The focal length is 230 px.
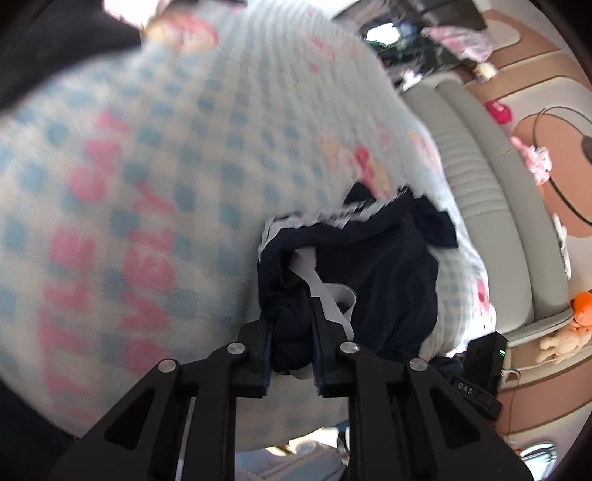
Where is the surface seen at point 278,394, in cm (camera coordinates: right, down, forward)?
(-0.8, 9.5, 12.2)

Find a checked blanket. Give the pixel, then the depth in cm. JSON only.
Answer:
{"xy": [155, 155], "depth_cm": 10.5}

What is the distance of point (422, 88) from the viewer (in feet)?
3.347

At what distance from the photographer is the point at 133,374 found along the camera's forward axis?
0.226ft

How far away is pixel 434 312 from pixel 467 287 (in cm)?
24.1

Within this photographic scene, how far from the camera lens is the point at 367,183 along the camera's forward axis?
0.303 meters

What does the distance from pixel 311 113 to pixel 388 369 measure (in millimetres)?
291

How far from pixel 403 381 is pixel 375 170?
0.354 meters

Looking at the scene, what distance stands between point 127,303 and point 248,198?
0.097 m

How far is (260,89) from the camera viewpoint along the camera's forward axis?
0.654ft

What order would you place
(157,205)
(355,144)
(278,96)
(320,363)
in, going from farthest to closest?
(355,144)
(278,96)
(157,205)
(320,363)

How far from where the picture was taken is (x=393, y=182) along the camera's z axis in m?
0.408

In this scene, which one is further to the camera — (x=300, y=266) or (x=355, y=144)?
(x=355, y=144)

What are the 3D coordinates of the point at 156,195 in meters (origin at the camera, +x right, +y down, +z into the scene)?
(-0.069, -0.026, 0.101)

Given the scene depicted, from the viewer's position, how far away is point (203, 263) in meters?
0.111

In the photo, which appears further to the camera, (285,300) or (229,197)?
(229,197)

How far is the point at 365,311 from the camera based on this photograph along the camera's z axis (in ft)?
0.565

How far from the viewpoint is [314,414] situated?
14.0 centimetres
